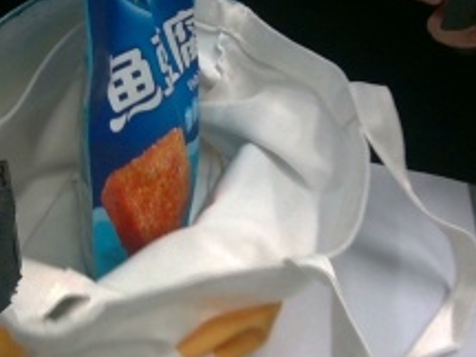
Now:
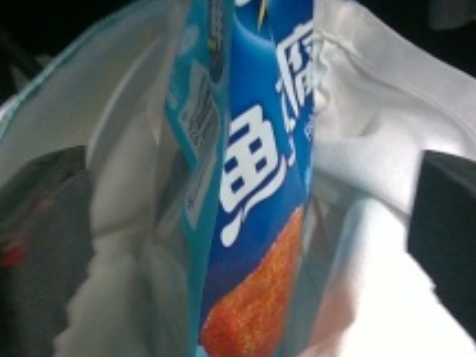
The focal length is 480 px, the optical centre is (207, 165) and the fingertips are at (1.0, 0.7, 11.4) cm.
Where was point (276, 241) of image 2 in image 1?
[156, 143]
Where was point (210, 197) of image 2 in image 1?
[97, 92]
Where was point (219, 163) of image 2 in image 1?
[105, 76]
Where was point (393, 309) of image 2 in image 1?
[243, 203]
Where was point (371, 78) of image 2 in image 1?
[255, 60]
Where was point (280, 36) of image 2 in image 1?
[167, 16]
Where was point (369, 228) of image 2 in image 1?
[242, 160]
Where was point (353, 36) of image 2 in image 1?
[240, 28]
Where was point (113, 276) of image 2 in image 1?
[59, 206]
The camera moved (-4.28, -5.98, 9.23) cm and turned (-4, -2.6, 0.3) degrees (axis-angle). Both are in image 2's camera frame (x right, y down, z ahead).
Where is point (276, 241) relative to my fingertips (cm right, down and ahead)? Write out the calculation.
Same point in image 1: (156, 143)
Lens distortion: small
Corrected for the turn = (156, 143) rotated by (4, 2.6, -0.3) degrees = (178, 110)
Parallax in y = 110 - 241 = -131 px
Pixels from centre = 110 - 165 = -55 px
Depth = (focal length * move down - pixels from centre * move ahead) / parallax = (480 * (-5.98) - (-55) * 9.23) / (-131) = (-2870.4 - (-507.65)) / (-131) = -2362.75 / (-131) = 18.0 cm
Right of the camera = (x - centre x) * depth / focal length = (276 - 207) * 18.0 / 480 = 2.6 cm
Down from the camera = (y - centre y) * depth / focal length = (241 - 165) * 18.0 / 480 = 2.9 cm
From the fingertips = (right, down, depth) - fingertips = (2.6, 2.9, 18.0) - (1.0, 0.7, 11.4) = (1.6, 2.2, 6.6) cm
Is that point where the fingertips would close? no
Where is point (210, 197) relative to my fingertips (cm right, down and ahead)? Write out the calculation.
Same point in image 1: (97, 92)
Lens distortion: small
Corrected for the turn = (97, 92) rotated by (4, 2.6, -0.3) degrees = (118, 59)
Parallax in y = 59 - 197 = -138 px
Pixels from centre = 59 - 165 = -106 px
Depth = (focal length * move down - pixels from centre * move ahead) / parallax = (480 * (-5.98) - (-106) * 9.23) / (-138) = (-2870.4 - (-978.38)) / (-138) = -1892.02 / (-138) = 13.7 cm
Right of the camera = (x - centre x) * depth / focal length = (210 - 207) * 13.7 / 480 = 0.1 cm
Down from the camera = (y - centre y) * depth / focal length = (197 - 165) * 13.7 / 480 = 0.9 cm
From the fingertips = (right, down, depth) - fingertips = (0.1, 0.9, 13.7) - (1.0, 0.7, 11.4) = (-0.9, 0.2, 2.3) cm
Is that point where the fingertips would close? no
